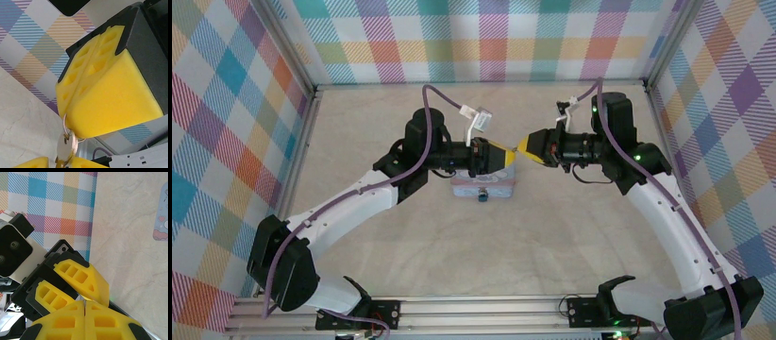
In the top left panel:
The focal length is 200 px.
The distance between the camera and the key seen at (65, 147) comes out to nine centimetres.
